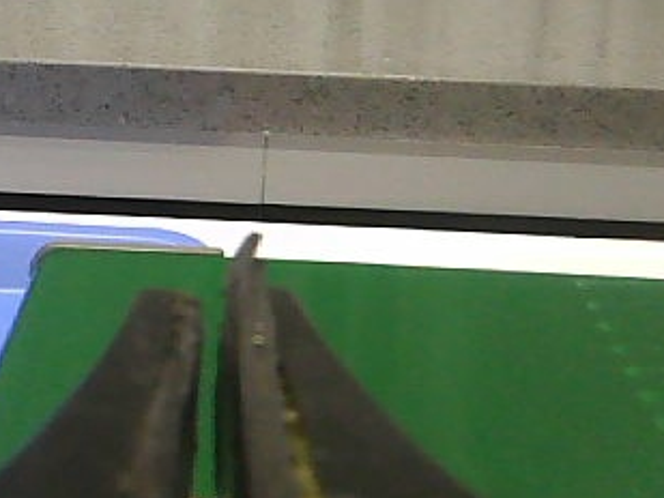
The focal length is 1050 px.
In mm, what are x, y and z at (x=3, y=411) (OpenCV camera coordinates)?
(-107, 53, 343)

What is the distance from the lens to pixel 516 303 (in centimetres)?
43.3

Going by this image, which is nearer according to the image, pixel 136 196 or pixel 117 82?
pixel 117 82

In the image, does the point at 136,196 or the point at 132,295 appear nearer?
the point at 132,295

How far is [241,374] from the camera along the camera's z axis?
99 millimetres

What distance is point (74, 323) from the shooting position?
0.391m

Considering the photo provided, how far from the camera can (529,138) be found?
62.1cm

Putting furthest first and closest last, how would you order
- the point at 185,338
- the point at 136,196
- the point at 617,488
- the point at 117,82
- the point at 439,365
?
the point at 136,196 > the point at 117,82 > the point at 439,365 > the point at 617,488 > the point at 185,338

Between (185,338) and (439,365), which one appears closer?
(185,338)

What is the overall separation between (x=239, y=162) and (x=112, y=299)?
23.1 cm

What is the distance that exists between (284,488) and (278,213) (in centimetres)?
56.4

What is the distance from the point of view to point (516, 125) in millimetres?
616

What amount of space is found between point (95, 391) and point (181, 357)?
1.1 centimetres

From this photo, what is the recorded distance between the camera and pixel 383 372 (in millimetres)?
381

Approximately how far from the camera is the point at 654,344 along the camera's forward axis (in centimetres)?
41.3

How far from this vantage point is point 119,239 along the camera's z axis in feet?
1.753

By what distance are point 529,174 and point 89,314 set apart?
12.64 inches

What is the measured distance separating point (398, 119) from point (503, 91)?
0.199 feet

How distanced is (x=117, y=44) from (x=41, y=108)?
0.213 feet

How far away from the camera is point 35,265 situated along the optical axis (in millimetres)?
432

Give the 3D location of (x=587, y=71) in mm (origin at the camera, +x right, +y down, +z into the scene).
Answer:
(149, -104, 631)

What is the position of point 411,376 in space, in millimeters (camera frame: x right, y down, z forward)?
(27, 44, 381)

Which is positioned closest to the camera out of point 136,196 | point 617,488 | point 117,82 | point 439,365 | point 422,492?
point 422,492
